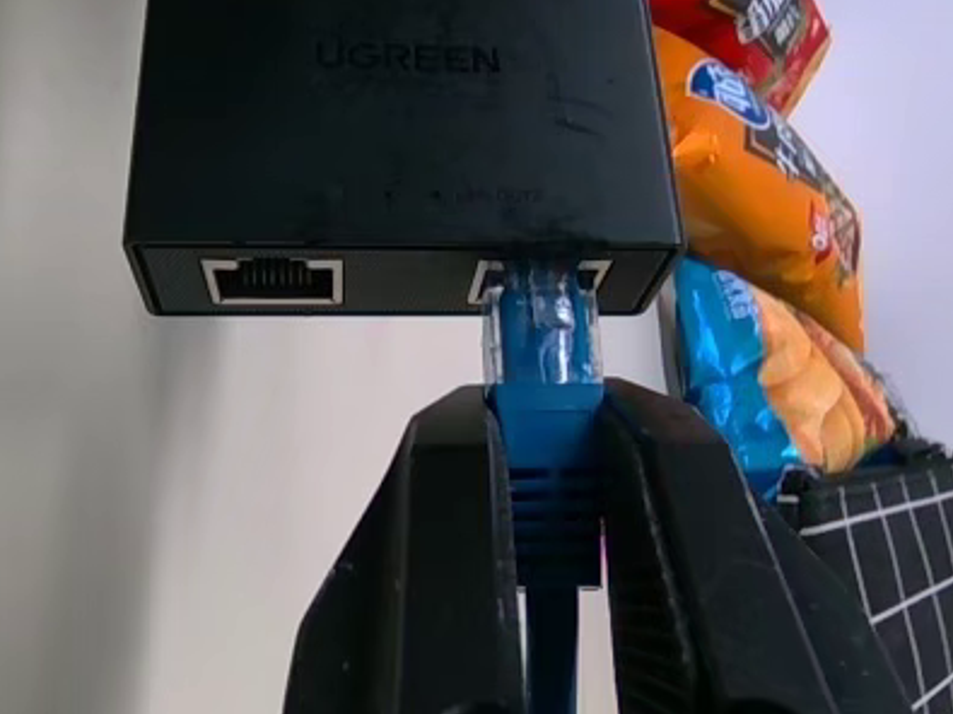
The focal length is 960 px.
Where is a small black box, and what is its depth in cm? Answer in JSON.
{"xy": [401, 97], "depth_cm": 11.6}
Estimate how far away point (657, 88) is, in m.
0.121
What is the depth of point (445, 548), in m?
0.067
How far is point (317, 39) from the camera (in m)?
0.119
